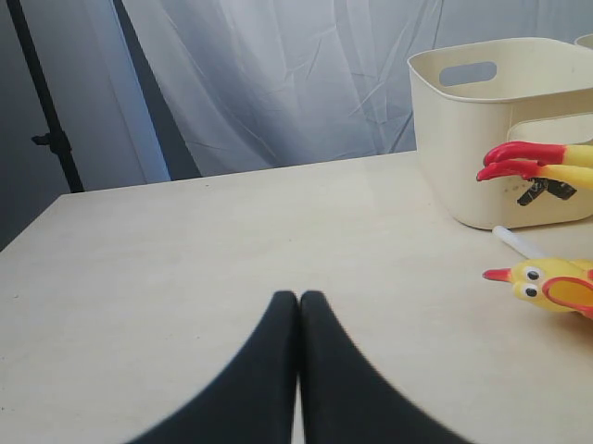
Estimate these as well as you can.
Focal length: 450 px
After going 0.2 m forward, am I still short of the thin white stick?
Yes.
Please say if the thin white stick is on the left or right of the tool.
right
